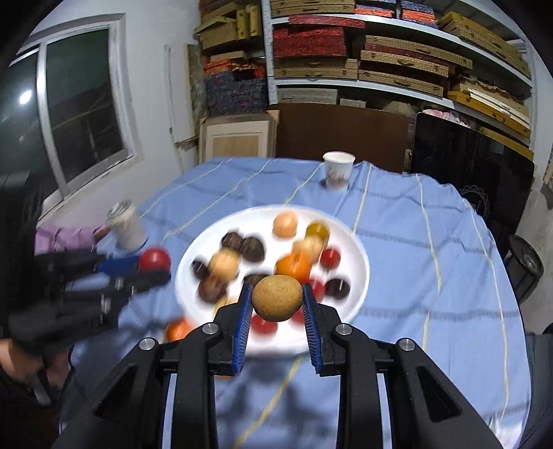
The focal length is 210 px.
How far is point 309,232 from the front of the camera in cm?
31.3

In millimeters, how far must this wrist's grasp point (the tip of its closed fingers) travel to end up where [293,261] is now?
132

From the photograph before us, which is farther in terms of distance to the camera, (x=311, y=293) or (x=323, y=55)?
(x=323, y=55)

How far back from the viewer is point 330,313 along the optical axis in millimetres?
90

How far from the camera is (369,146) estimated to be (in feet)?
3.673

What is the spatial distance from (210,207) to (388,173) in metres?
0.509

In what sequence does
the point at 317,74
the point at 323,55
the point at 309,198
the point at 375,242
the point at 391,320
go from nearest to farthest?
the point at 391,320
the point at 375,242
the point at 309,198
the point at 323,55
the point at 317,74

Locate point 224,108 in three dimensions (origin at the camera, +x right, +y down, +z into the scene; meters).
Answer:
(-0.417, -1.002, 1.423)

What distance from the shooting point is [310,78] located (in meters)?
1.034

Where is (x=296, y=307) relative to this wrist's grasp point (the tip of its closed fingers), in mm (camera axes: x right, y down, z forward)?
(9, 4, -15)

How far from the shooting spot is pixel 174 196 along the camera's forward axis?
512 mm

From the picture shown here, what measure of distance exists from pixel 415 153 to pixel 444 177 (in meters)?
0.232

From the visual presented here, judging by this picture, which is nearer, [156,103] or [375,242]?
[375,242]

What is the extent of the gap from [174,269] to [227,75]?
159.7cm

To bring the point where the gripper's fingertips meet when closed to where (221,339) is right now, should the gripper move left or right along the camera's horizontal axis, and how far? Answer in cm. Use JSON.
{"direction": "left", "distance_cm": 2.2}

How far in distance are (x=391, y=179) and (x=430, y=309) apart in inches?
16.76

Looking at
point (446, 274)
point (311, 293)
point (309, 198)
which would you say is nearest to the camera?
point (311, 293)

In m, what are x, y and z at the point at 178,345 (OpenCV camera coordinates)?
(-0.039, 0.043, 0.069)

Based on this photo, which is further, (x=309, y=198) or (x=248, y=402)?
(x=309, y=198)

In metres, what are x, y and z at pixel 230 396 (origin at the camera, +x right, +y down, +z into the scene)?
(-0.049, 0.168, 0.171)

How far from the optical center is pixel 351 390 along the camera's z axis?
0.148 ft

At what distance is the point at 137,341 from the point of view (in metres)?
0.212

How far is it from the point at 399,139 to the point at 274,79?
87.5 centimetres

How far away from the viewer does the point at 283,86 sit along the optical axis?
3.796ft

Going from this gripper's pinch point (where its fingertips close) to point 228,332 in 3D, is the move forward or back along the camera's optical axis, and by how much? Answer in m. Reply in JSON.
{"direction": "back", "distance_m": 0.053}

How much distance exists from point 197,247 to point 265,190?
0.828 ft

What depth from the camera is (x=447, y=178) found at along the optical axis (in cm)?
91.4
